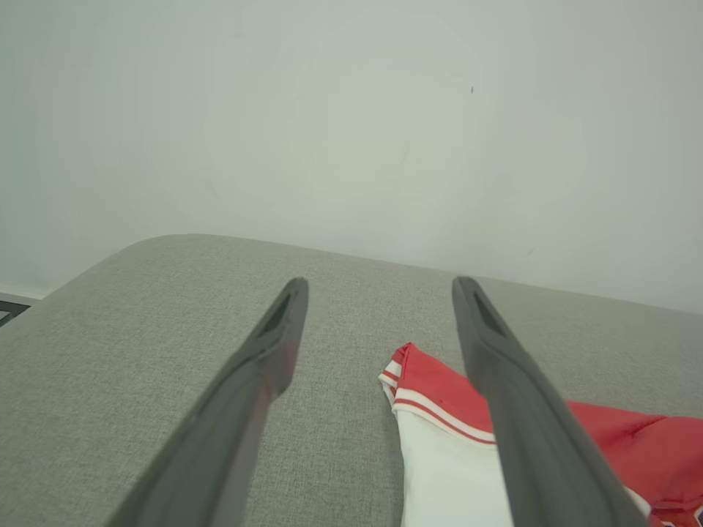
How far away from the viewer does the surface at [556, 238] sit? Give it in cm. Roughly is fine. Spell it out.
Answer:
sixty-three centimetres
From the camera, how far is the surface at [687, 45]? Give it in cm. Roughly is fine. Spell it out.
Answer:
forty-nine centimetres
Find the distance between the surface at [74, 241] and the camera. Give it in cm. Roughly is fine. Spell it out.
Answer:
seventy centimetres
how far apart the surface at [499, 296] and the surface at [151, 185]
Give it in cm. Roughly is fine. Spell it out.
Answer:
sixty centimetres
Please tell me the depth of the surface at [499, 296] as seen from the camera. Give it in cm. Roughly is fine. Spell it out.
Answer:
forty-five centimetres
What's the distance to the surface at [151, 185] from the camera position? Give it in cm. Roughly is fine. Spell it out.
Answer:
sixty-five centimetres
